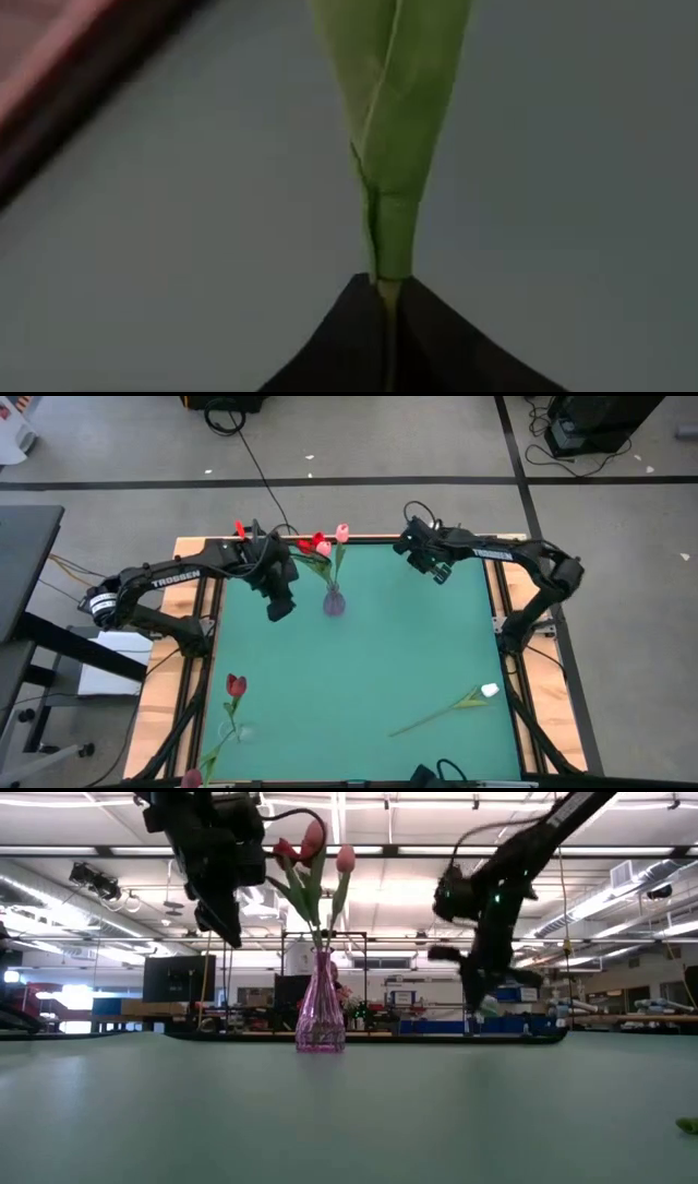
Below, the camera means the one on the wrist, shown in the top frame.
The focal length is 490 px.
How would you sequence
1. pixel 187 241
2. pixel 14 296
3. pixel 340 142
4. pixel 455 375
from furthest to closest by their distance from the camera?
pixel 14 296, pixel 187 241, pixel 340 142, pixel 455 375

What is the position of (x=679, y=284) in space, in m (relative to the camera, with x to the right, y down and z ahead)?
(0.100, 0.027, 0.149)

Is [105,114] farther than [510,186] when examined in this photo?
Yes

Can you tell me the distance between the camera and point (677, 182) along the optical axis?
14.5 centimetres

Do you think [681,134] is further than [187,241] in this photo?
No

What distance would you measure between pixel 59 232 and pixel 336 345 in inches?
7.70

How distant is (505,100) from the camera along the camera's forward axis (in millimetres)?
156

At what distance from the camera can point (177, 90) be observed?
0.624 ft

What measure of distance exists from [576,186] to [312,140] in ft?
0.291

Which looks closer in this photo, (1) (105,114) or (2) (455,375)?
(2) (455,375)

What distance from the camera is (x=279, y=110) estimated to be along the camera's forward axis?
0.179 meters

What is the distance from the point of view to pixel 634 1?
0.142m

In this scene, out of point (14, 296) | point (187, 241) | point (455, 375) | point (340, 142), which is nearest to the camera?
point (455, 375)

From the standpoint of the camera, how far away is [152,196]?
0.656ft

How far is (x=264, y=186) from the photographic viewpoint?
18.5 cm

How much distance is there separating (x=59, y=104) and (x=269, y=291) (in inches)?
4.45

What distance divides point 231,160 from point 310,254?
1.85 inches

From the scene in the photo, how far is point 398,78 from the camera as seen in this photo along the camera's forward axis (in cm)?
9.8

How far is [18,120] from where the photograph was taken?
199 millimetres

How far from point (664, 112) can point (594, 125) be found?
0.018 meters

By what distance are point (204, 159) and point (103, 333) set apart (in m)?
0.100

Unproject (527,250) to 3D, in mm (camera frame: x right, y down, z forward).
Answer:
(58, 18, 160)

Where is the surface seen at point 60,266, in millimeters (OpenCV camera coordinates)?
(-133, 33, 220)
